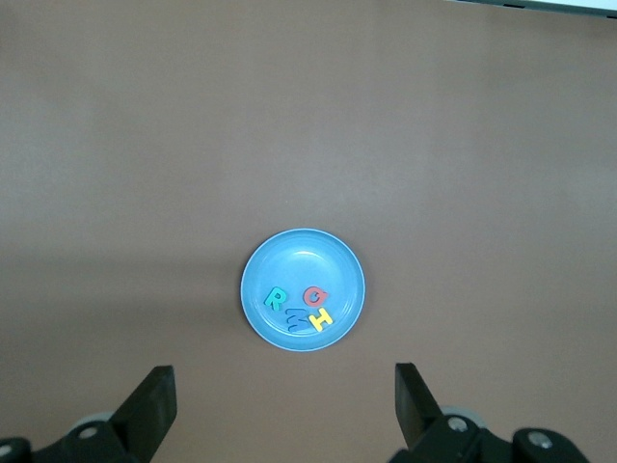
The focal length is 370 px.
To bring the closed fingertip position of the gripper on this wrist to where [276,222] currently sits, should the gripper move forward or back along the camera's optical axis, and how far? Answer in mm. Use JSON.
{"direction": "forward", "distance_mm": 441}

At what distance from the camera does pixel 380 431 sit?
63.9cm

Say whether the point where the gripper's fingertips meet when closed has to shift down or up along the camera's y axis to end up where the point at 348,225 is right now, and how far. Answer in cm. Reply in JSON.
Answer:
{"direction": "up", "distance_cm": 7.3}

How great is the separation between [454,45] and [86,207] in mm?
650

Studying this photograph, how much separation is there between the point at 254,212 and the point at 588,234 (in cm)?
58.6

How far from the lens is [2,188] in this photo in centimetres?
56.5

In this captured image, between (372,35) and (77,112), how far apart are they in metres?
0.480

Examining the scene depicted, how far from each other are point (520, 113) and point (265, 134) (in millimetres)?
433

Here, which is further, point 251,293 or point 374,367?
point 374,367

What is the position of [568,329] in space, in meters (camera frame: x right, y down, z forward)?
(0.460, 0.172, 0.660)

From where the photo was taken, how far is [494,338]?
648 mm

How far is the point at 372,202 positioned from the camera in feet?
2.024

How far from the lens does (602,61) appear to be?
63.9 cm

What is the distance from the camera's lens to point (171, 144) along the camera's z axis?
0.584 meters

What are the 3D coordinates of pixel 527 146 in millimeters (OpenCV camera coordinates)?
(373, -149, 635)

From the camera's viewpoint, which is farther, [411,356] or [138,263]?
[411,356]

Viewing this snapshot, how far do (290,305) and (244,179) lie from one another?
21.6 cm

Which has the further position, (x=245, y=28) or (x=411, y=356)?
(x=411, y=356)

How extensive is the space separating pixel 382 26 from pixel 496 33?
0.196 meters

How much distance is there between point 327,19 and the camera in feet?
1.951

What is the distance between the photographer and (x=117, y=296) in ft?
1.931

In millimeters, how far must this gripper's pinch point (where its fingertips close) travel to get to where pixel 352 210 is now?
468

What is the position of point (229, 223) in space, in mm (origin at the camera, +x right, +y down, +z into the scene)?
(-129, -16, 598)

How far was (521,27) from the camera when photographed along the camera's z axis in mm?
624

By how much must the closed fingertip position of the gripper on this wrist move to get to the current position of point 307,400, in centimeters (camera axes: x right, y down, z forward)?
(0.5, 22.2, 46.1)
